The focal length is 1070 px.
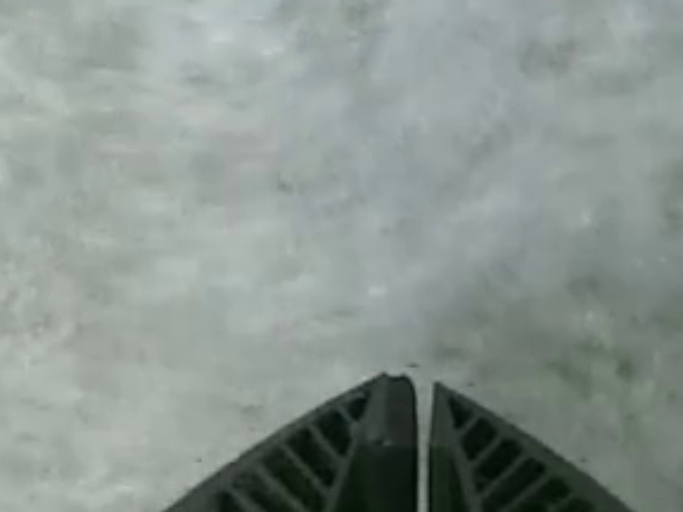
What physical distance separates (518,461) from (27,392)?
2.89 inches

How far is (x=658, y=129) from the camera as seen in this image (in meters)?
0.144

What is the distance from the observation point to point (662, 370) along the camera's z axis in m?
0.140

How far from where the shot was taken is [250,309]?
0.150 meters

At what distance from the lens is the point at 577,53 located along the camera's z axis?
147 mm

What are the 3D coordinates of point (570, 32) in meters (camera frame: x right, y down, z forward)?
(0.032, -0.032, 0.148)

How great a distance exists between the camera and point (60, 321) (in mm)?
155

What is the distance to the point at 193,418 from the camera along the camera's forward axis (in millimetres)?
150

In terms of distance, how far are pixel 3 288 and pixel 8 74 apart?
30 millimetres

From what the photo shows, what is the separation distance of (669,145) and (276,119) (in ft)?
0.182

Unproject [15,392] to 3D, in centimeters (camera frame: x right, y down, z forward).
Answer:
(-4.4, 1.9, 15.4)

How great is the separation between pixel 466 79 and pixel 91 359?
64 millimetres

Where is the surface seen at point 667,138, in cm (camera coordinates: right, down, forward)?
(4.5, -1.6, 14.4)

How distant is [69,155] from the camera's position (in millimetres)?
157

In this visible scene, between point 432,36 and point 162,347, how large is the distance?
5.7 cm

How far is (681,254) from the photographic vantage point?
0.142 m

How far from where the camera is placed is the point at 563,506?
106mm
